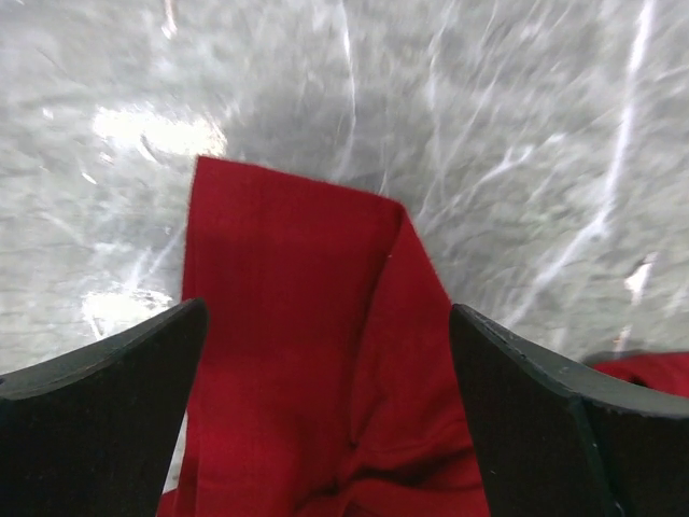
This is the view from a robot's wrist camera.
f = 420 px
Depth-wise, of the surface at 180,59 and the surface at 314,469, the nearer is the surface at 180,59.
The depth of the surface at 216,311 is 16.8 cm.
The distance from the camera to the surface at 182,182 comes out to 15.8 cm.
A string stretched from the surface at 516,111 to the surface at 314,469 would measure 17.6 cm.
